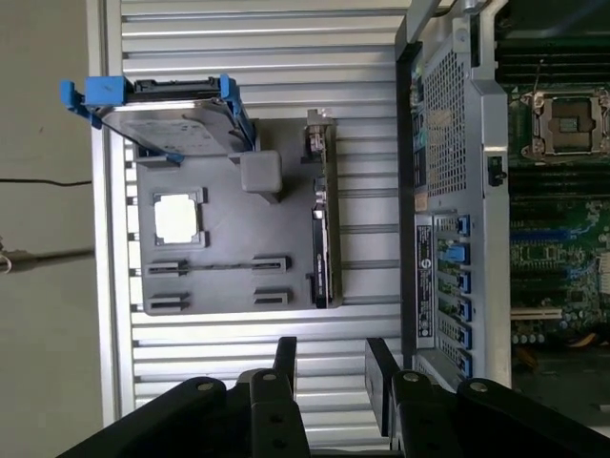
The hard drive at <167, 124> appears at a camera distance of 29.5 centimetres.
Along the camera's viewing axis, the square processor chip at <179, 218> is 39.3 centimetres out.
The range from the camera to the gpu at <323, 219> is 33.5 centimetres.
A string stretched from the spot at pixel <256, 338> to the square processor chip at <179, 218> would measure 15.5 centimetres.
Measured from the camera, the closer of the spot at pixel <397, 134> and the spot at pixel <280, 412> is the spot at pixel <280, 412>.
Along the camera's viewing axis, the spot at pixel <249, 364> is 41.8 centimetres out.
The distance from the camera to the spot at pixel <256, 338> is 41.7 centimetres.
